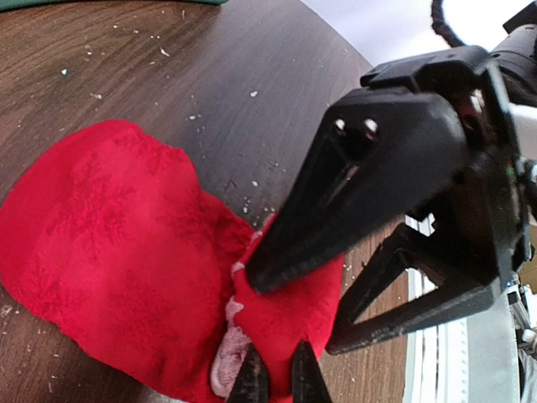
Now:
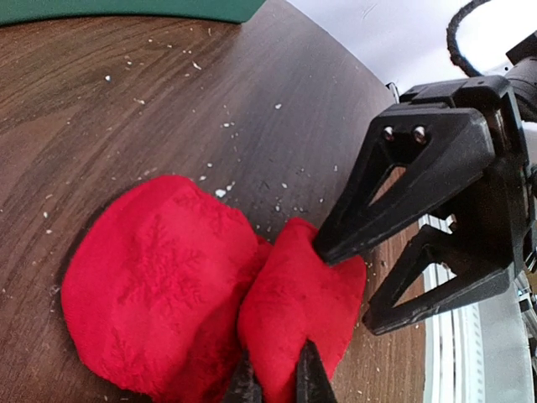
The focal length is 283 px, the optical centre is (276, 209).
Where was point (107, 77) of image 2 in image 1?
[64, 71]
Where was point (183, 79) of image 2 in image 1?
[147, 68]
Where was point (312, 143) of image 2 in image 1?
[290, 133]
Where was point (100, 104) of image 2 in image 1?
[53, 102]
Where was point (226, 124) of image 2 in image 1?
[192, 117]
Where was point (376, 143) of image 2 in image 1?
moved
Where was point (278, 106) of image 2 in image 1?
[253, 94]
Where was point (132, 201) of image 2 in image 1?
moved
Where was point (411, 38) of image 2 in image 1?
[404, 21]
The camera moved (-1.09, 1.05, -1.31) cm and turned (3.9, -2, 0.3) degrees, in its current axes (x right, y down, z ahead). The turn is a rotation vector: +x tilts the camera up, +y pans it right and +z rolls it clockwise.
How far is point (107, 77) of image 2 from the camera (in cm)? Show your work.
Match in image 1: (64, 71)
Lens distortion: too large to triangulate
Depth by eye ≈ 12.2 cm
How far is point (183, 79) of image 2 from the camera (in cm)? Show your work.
Match in image 1: (147, 68)
Lens distortion: too large to triangulate
Depth by eye ≈ 15.6 cm
